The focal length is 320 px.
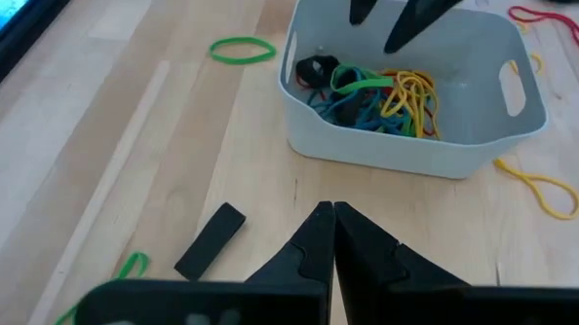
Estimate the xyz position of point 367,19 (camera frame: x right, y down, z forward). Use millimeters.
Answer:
(75, -136, 299)

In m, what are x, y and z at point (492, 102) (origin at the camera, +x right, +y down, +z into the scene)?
(0.184, -0.054, 0.281)

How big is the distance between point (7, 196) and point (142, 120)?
0.400 feet

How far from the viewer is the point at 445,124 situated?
31.0 centimetres

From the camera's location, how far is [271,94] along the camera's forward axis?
12.83 inches

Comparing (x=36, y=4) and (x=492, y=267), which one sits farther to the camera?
(x=36, y=4)

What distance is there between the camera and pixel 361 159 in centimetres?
27.2

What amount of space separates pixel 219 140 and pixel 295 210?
9.8 cm

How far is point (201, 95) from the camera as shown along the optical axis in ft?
1.057

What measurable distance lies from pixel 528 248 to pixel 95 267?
33.8 cm

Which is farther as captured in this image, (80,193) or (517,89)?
(517,89)

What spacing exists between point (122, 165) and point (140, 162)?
1.6cm

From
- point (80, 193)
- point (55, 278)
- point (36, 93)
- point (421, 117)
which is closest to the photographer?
point (55, 278)

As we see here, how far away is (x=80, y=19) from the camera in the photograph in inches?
14.80

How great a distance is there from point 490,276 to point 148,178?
0.941ft

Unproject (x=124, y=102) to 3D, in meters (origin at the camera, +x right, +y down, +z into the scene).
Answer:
(-0.164, -0.060, 0.314)

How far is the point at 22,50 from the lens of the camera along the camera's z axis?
34.3cm

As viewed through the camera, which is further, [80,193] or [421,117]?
[421,117]

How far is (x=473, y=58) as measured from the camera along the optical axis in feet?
1.006

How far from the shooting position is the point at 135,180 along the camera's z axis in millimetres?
271

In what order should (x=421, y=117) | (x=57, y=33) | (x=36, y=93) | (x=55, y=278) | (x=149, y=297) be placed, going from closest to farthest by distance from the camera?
(x=149, y=297)
(x=55, y=278)
(x=421, y=117)
(x=36, y=93)
(x=57, y=33)

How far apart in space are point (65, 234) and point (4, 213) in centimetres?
5.6

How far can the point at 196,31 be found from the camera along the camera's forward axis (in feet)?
1.224
